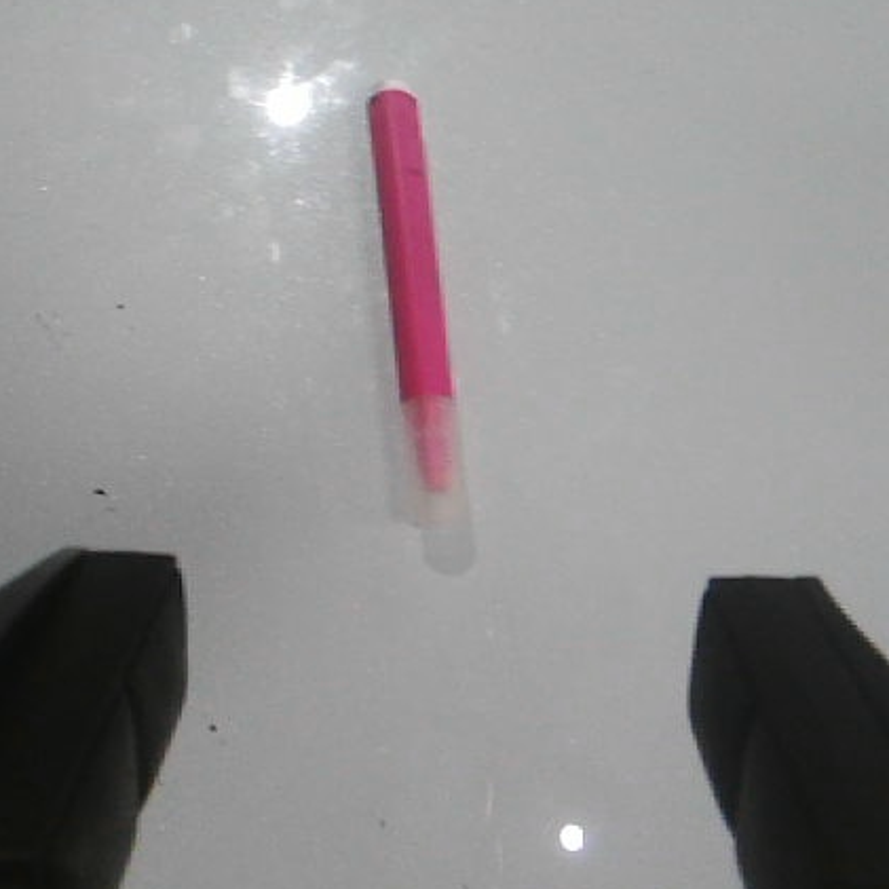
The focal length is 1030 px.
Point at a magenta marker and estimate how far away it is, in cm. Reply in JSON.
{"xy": [393, 108], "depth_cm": 30.6}
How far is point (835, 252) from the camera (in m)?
0.312
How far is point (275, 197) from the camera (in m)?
0.315
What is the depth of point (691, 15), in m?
0.330
